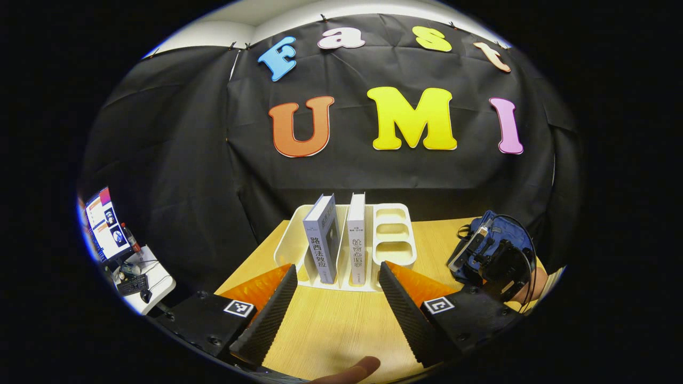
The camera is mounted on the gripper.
Question: Work out how far the spot at (x=394, y=254) is from the camera's viewpoint.
a) 35.4 centimeters b) 155.2 centimeters c) 74.2 centimeters
Answer: a

Question: How far off is the spot at (x=331, y=281) from whoever took this picture?
a) 14.8 centimeters b) 9.0 centimeters c) 24.3 centimeters d) 39.9 centimeters
Answer: d

Question: am i right that the spot at (x=259, y=154) is further from camera than the spot at (x=372, y=84)
a) Yes b) No
Answer: a

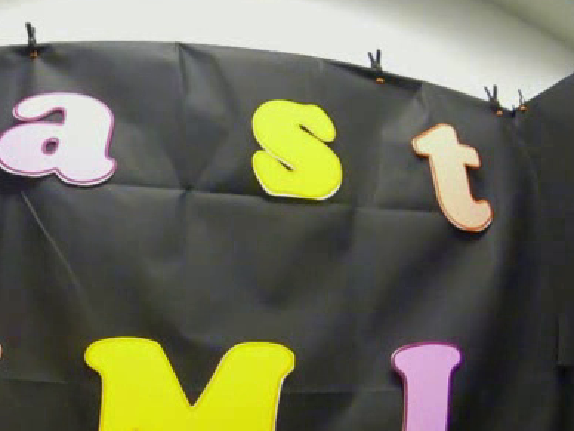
Question: Work out how far the spot at (x=3, y=403) is from the camera's viewpoint.
a) 103.0 centimeters b) 49.7 centimeters c) 24.0 centimeters
Answer: b

Question: How far off is the spot at (x=160, y=391) from whoever took this picture?
a) 59.7 centimeters b) 113.5 centimeters
Answer: a

Question: am i right that the spot at (x=154, y=399) is further from camera than the spot at (x=383, y=323)
a) No b) Yes
Answer: a

